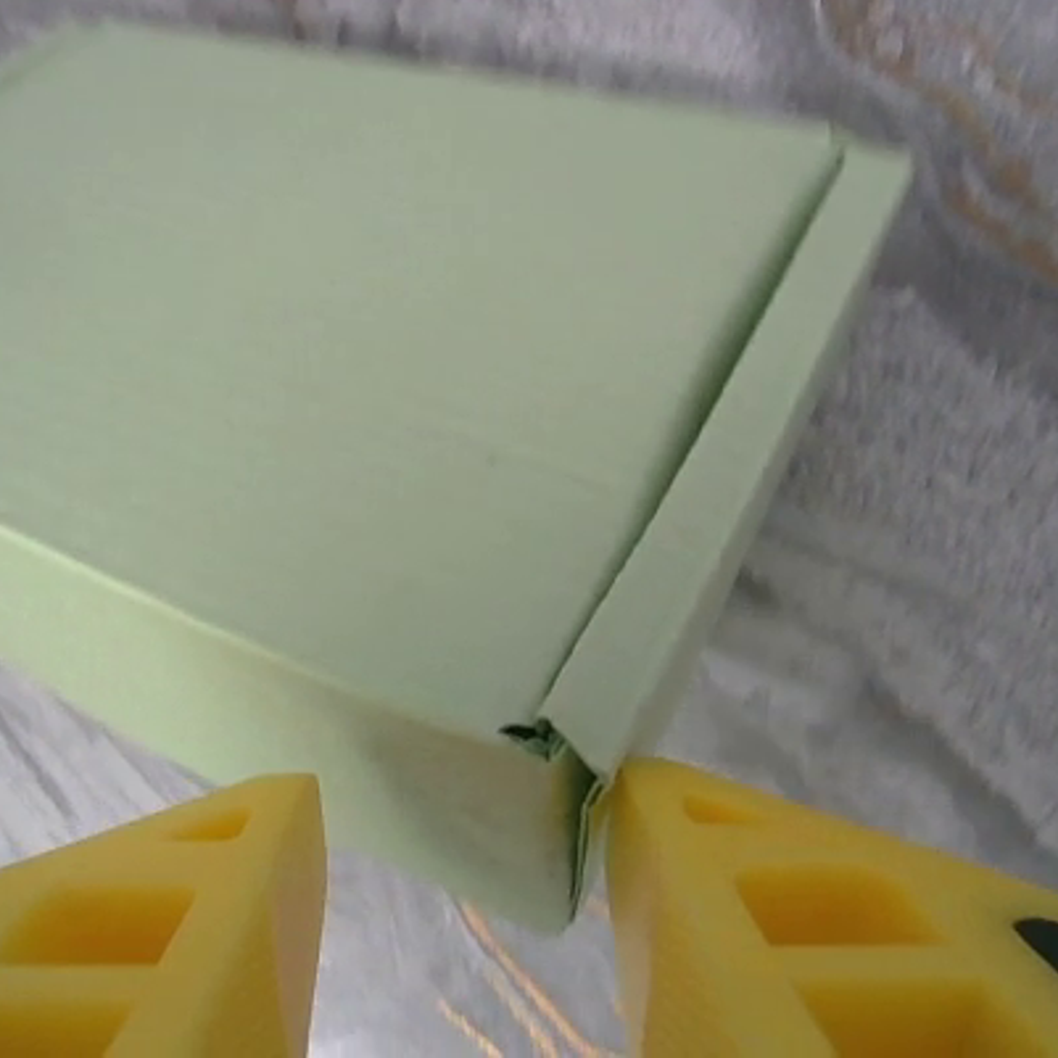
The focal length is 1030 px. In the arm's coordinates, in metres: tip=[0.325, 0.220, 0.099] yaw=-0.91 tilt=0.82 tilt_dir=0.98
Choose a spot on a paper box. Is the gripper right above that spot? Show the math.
Paper box: pixel (331, 410)
Going straight down, the gripper lands at: (474, 814)
Offset right in the picture ≈ -0.017 m
Offset up in the picture ≈ 0.043 m
Picture right, in the arm's axes = (cos(yaw), sin(yaw)) = (cos(-0.91), sin(-0.91)) = (0.614, -0.790)
Picture up, in the arm's axes = (-sin(yaw), cos(yaw)) = (0.790, 0.614)
Move = offset right × picture right + offset up × picture up = -0.017 × (0.614, -0.790) + 0.043 × (0.790, 0.614) = (0.024, 0.040) m
Target = tip + move = (0.325, 0.220) + (0.024, 0.040) = (0.349, 0.260) m
Distance to move = √(0.024² + 0.040²) = 0.047 m
Lined up (within 0.02 m)? 0.047 ≥ 0.02, so no
